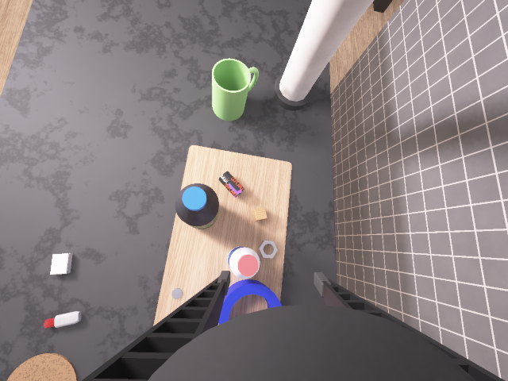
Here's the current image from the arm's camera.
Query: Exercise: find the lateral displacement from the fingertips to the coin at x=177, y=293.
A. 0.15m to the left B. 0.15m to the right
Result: A
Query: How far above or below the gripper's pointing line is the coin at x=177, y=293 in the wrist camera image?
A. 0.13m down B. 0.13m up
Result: A
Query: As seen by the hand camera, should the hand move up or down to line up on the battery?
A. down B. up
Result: B
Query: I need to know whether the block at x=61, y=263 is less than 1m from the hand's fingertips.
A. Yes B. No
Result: A
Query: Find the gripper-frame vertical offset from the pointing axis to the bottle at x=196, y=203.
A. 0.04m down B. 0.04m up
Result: B
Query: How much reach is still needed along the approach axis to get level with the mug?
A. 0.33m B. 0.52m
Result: A
